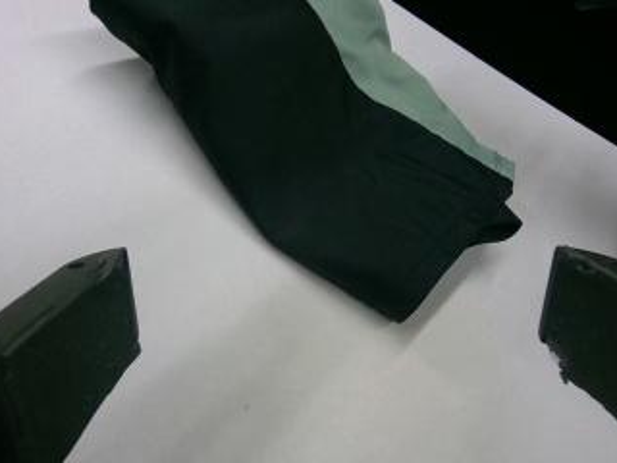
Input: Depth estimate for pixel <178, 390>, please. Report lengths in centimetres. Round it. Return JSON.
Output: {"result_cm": 16}
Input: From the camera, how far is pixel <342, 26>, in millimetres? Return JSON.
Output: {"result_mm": 273}
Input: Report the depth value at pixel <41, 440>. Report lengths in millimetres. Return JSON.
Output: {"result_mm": 62}
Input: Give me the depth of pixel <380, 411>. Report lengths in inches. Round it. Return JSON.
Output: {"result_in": 7}
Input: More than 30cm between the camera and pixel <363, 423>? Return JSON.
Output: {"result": false}
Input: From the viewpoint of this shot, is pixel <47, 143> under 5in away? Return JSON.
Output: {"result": false}
